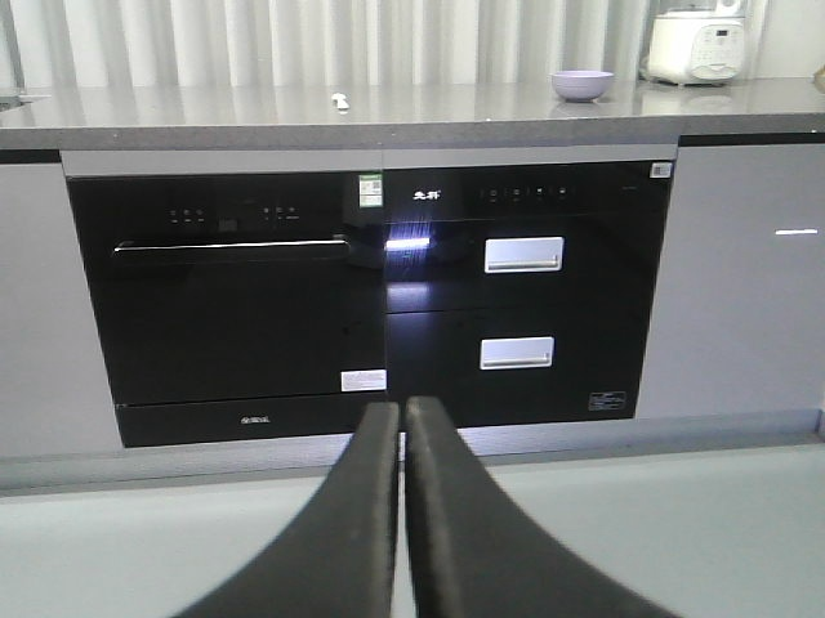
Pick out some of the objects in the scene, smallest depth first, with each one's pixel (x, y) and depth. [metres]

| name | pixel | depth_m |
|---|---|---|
| black built-in oven | [228, 307] | 1.309 |
| lavender bowl | [571, 85] | 1.376 |
| white rice cooker | [691, 43] | 1.598 |

